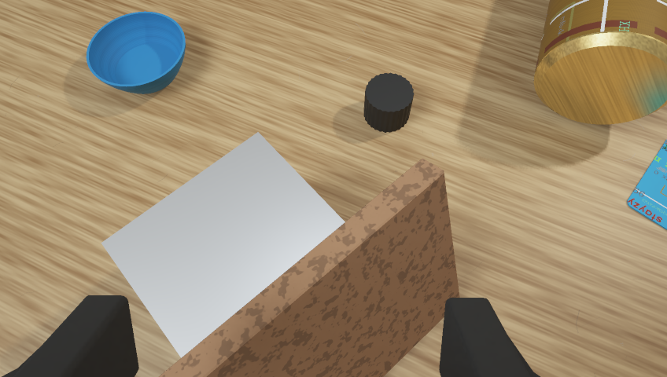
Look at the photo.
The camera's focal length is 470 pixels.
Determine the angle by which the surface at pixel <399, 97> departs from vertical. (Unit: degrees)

90 degrees.

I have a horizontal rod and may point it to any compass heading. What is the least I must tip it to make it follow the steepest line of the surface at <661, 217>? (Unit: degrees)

0 degrees.

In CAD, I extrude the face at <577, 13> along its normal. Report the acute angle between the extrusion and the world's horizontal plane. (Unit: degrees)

43 degrees.

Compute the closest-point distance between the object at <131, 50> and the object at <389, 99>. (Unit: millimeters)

107 millimetres.

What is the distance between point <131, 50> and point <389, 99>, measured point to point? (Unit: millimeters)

165 millimetres.

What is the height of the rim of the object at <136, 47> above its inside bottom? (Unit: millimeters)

17 millimetres.

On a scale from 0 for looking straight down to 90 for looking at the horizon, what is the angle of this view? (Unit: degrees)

26 degrees.

